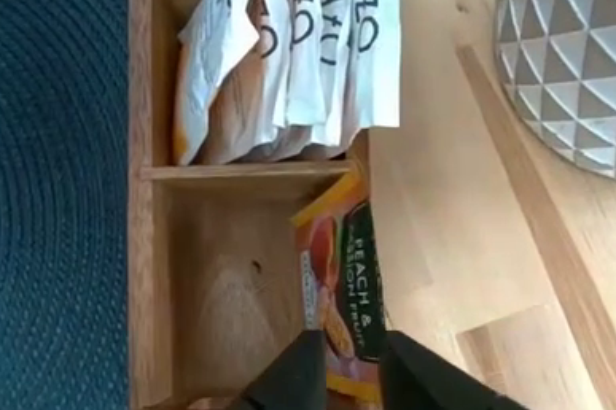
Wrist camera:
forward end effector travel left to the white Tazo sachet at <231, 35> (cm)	6.1
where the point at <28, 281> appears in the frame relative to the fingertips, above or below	above
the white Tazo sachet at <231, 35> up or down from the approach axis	up
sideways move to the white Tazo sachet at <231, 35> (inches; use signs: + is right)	-1.3
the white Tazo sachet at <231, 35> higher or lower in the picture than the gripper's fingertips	higher
